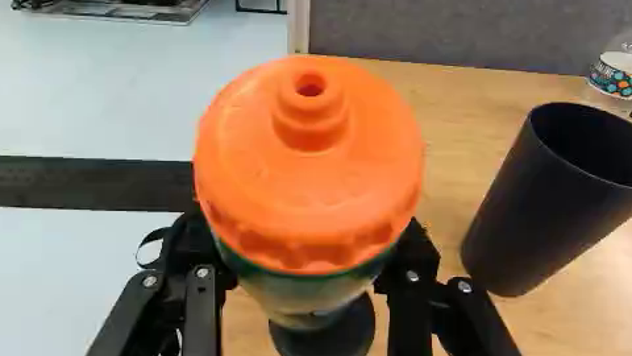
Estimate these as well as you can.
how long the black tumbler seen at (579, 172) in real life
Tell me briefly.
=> Maybe 0.177 m.
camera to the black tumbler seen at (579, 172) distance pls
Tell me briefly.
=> About 0.190 m.
